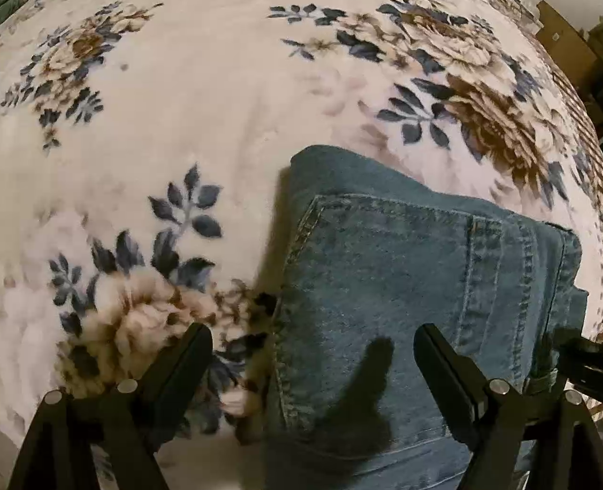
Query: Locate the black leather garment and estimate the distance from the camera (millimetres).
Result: not in this picture
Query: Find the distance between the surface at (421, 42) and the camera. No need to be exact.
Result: 269 mm
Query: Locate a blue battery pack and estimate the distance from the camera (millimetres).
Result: blue battery pack not visible
